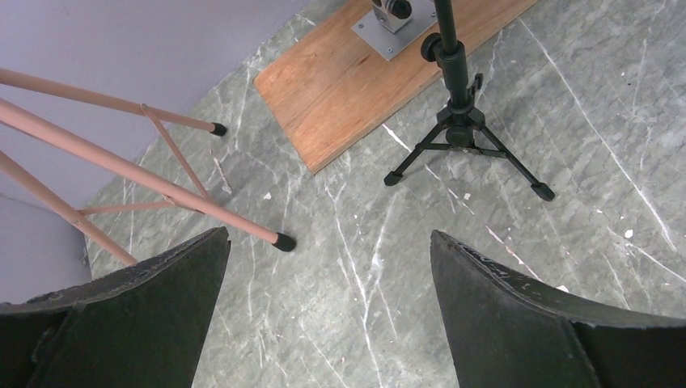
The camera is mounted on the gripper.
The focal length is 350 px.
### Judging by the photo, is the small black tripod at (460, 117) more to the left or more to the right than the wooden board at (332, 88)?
right

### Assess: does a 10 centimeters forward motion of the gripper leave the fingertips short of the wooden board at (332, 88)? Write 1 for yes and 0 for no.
1

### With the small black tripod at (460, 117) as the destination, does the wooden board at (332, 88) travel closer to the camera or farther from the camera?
closer

